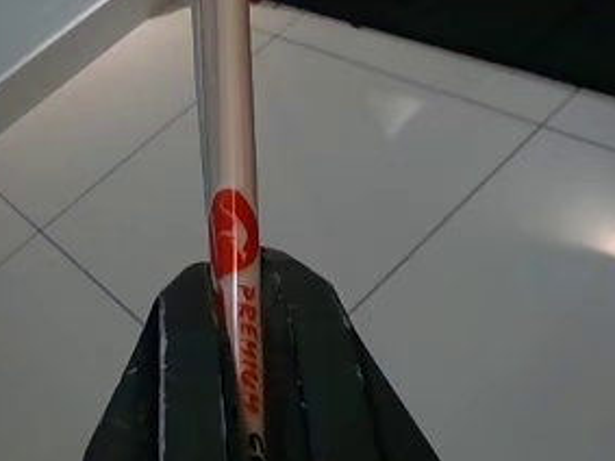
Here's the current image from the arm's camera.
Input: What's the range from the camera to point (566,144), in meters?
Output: About 1.145 meters.
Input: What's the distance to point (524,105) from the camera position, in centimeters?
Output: About 120.5 centimeters.
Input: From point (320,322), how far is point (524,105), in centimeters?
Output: About 116.5 centimeters.
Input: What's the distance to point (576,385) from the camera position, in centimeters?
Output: About 98.0 centimeters.
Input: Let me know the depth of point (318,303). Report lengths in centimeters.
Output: About 9.0 centimeters.
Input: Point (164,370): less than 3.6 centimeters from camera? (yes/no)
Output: No.
